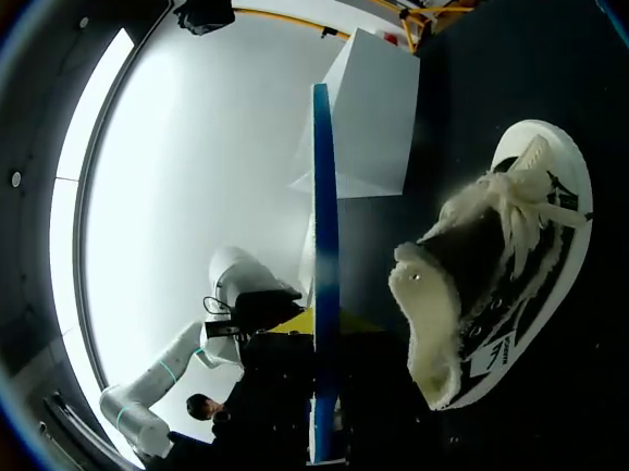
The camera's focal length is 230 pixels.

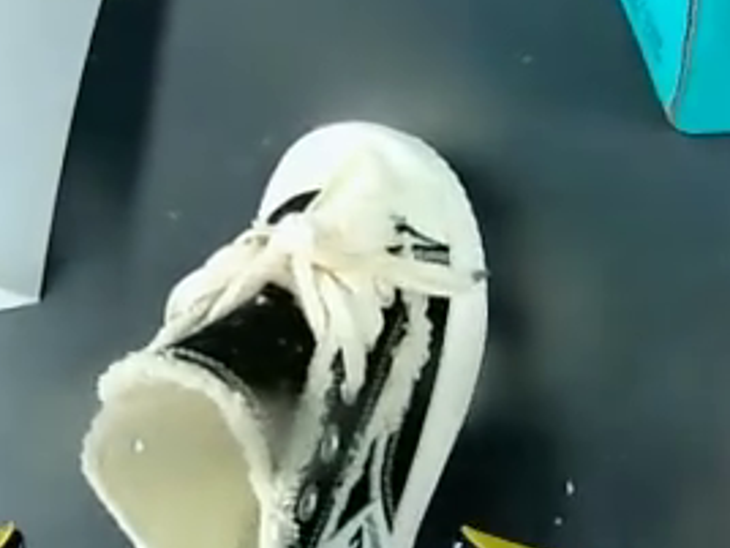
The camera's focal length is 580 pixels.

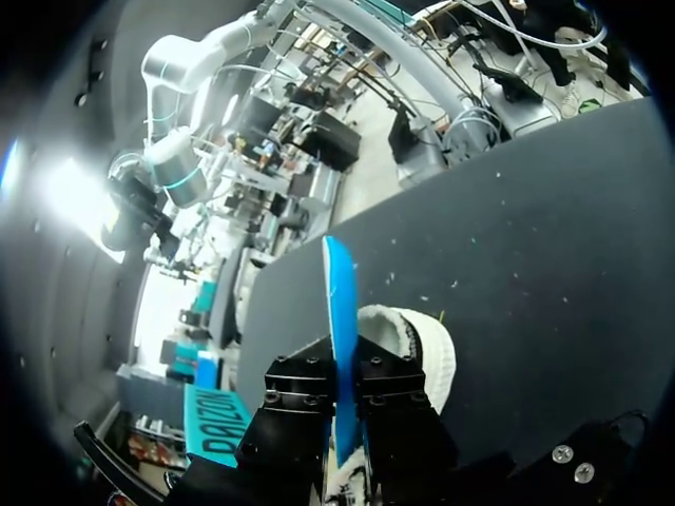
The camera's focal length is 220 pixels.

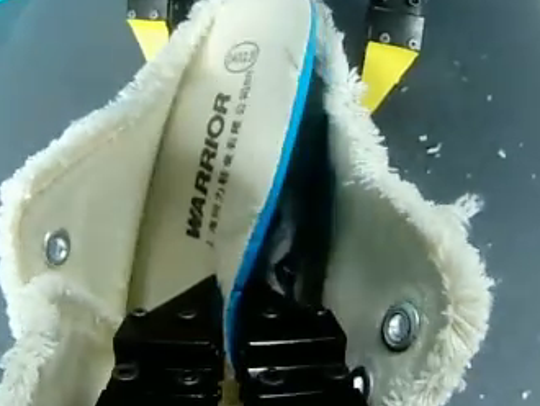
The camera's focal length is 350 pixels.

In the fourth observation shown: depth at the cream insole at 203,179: 0.1 meters
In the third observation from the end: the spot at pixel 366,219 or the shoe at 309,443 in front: the shoe at 309,443
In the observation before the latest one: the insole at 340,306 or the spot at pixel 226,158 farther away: the spot at pixel 226,158
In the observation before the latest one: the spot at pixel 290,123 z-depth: 1.9 meters
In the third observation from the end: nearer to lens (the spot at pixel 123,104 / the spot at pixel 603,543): the spot at pixel 603,543
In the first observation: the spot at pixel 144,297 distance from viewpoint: 1.4 meters
